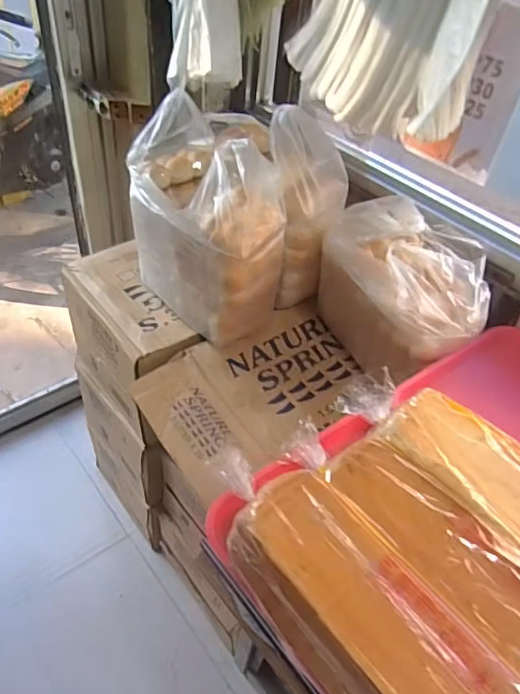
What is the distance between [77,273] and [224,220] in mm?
371

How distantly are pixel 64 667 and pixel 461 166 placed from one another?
1.235 m

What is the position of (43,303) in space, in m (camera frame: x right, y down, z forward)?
(-0.834, -0.164, 2.006)

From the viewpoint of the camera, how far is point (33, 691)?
104.8cm

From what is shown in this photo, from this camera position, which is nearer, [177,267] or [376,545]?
[376,545]

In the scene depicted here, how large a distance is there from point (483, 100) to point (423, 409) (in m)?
0.476

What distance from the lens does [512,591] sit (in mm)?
476

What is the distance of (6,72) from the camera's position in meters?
1.876

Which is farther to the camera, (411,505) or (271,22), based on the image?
(271,22)

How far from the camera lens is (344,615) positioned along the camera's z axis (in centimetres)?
43.6

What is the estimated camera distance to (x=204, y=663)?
1.111 m

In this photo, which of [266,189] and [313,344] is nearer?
[266,189]

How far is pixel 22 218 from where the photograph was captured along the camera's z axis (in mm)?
2359

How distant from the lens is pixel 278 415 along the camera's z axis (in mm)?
864

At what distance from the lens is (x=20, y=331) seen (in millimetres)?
1833

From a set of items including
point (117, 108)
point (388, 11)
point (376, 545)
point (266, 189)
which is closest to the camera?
point (376, 545)

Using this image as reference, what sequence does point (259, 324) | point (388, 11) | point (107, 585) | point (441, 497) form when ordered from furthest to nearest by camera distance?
point (107, 585)
point (259, 324)
point (388, 11)
point (441, 497)

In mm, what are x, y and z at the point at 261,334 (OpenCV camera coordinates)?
(-1, -18, 945)

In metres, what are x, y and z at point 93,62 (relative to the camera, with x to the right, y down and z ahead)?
(-0.327, -0.547, 1.066)

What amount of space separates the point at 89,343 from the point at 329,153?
551 mm

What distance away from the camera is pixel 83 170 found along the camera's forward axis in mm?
1190

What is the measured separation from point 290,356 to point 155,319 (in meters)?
0.244

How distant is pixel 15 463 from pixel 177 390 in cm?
83.3
